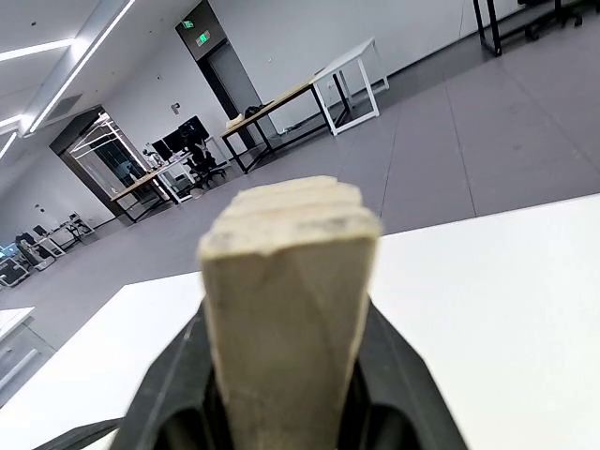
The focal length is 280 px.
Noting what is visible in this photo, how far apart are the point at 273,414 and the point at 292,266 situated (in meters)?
0.033

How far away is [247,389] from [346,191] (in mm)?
49

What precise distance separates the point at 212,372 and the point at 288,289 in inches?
1.03

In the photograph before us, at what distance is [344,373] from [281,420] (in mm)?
17

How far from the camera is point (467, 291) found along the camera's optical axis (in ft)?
0.979

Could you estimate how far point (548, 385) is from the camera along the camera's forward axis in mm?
209

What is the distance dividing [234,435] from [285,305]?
3.2 centimetres

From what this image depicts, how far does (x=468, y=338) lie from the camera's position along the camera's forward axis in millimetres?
263

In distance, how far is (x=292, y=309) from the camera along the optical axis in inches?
2.09

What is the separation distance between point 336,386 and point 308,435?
0.014 m

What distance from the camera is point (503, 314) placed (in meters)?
0.264

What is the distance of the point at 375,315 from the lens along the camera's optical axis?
73mm

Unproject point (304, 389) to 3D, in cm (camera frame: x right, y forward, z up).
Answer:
(0.2, 5.7, -2.8)

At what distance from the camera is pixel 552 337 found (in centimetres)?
23.0

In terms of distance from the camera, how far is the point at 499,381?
0.227m

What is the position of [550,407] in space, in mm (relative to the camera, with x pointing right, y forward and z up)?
(182, 199, -113)

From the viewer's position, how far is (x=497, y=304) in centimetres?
27.3

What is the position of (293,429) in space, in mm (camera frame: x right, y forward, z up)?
(0, 61, -39)
